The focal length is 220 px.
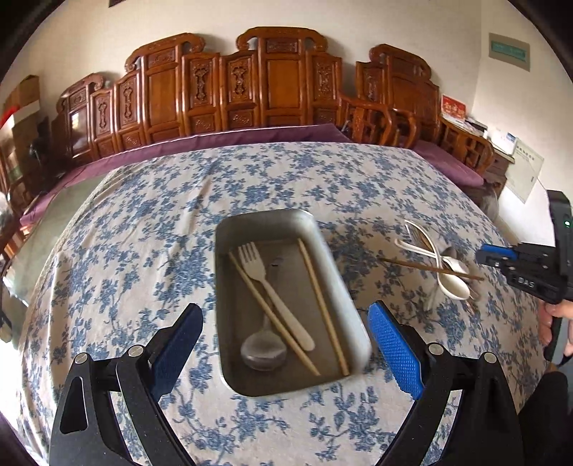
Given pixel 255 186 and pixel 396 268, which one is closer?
pixel 396 268

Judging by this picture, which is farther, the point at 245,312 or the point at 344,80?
the point at 344,80

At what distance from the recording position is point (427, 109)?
1111 mm

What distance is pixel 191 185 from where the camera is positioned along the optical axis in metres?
0.43

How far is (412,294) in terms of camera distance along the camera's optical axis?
0.829ft

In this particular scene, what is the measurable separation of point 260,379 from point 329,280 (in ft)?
0.42

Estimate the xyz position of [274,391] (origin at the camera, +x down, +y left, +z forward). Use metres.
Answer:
(0.139, 0.011, 0.174)

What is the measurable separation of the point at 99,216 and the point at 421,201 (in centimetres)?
72.2

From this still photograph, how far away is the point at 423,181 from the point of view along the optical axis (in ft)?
1.61

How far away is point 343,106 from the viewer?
3.420 feet

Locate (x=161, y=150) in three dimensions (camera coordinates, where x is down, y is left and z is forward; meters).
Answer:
(-0.470, 0.628, 0.909)

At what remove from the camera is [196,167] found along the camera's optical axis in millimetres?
493

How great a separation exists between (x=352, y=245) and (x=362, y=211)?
9.4cm

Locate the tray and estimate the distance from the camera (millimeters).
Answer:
(336, 286), 220 millimeters

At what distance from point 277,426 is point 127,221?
41.4cm

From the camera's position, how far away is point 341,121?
3.632ft

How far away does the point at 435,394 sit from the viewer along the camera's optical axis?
4.5 cm

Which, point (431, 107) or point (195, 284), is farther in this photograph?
point (431, 107)
